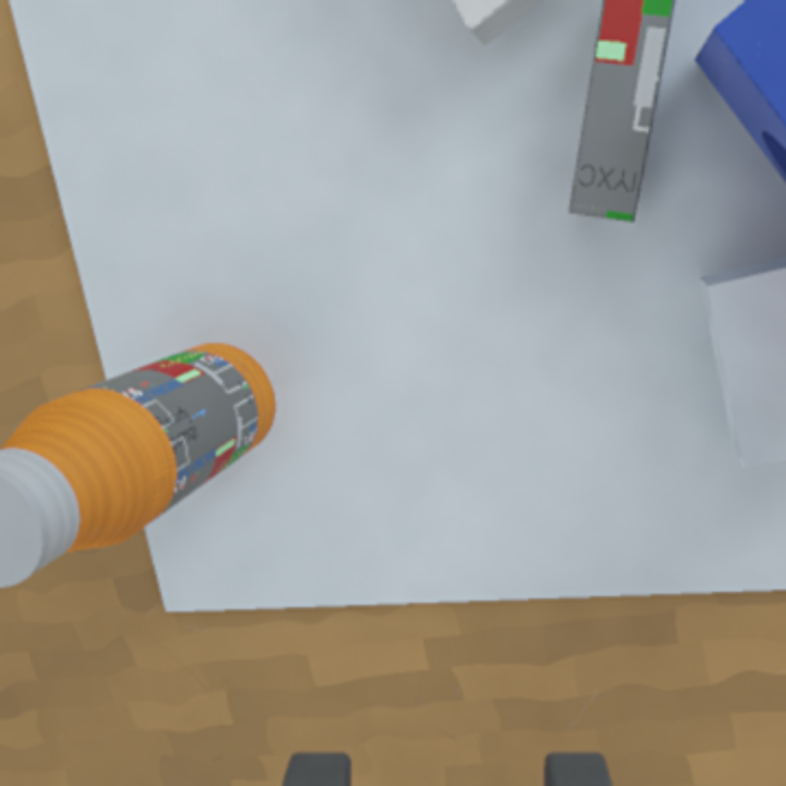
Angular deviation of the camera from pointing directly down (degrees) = 22
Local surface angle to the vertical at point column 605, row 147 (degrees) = 90
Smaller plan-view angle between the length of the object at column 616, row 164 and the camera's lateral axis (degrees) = 84
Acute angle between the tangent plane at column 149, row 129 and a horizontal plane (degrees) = 0
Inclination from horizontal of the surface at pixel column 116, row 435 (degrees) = 70
